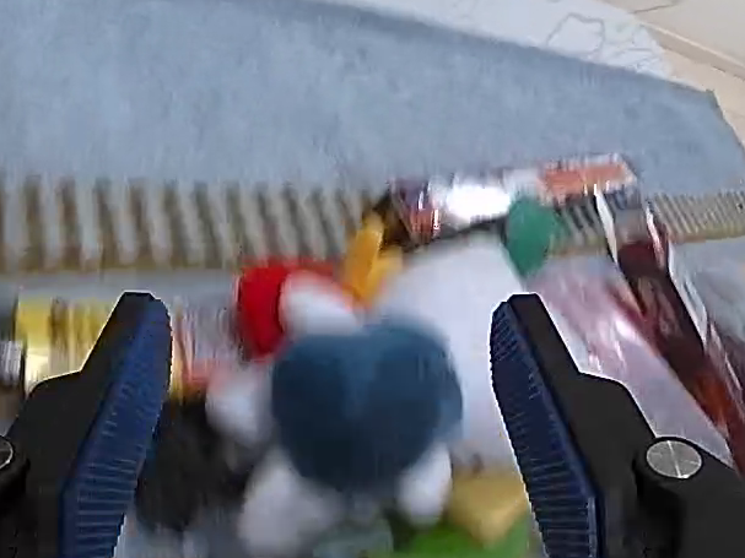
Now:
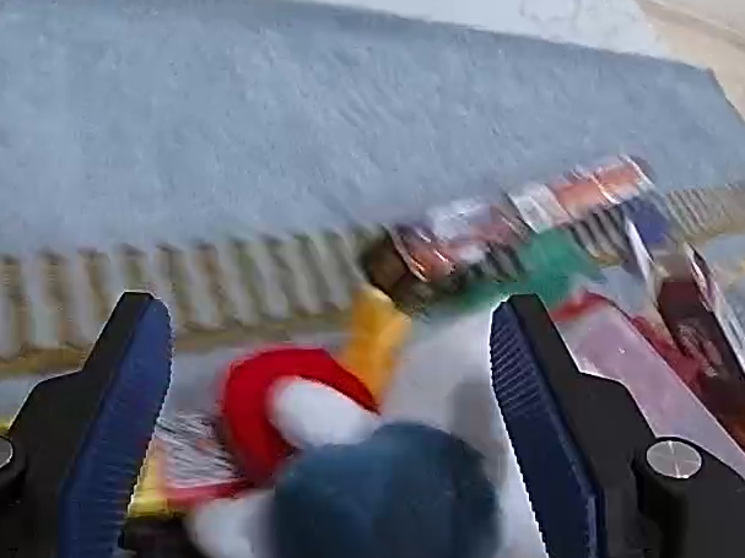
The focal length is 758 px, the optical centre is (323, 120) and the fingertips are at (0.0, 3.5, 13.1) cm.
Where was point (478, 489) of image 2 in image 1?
[447, 377]
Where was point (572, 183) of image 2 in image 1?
[561, 172]
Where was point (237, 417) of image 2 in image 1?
[247, 311]
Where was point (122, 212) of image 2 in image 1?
[160, 156]
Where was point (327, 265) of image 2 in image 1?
[333, 215]
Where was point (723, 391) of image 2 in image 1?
[680, 351]
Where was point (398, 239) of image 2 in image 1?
[397, 200]
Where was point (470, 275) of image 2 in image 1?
[457, 230]
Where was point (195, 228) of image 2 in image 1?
[224, 174]
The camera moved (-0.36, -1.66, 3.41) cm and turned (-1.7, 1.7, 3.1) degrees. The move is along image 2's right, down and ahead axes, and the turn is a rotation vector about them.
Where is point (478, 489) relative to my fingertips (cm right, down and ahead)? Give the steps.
Match in image 1: (447, 377)
Lens distortion: too large to triangulate
Estimated depth ≈ 11.3 cm
Right of the camera ≈ 2.6 cm
Down from the camera ≈ 6.1 cm
From the fingertips = (right, down, depth) − fingertips = (2.6, 6.1, 11.3) − (0.0, 3.5, 13.1) = (2.6, 2.6, -1.8) cm
Between the fingers? no
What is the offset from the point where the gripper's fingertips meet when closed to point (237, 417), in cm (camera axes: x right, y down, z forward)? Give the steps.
Match in image 1: (247, 311)
Lens distortion: too large to triangulate
Estimated depth ≈ 14.0 cm
Right of the camera ≈ -1.7 cm
Down from the camera ≈ 5.8 cm
From the fingertips = (right, down, depth) − fingertips = (-1.7, 5.8, 14.0) − (0.0, 3.5, 13.1) = (-1.7, 2.3, 0.9) cm
Between the fingers? no
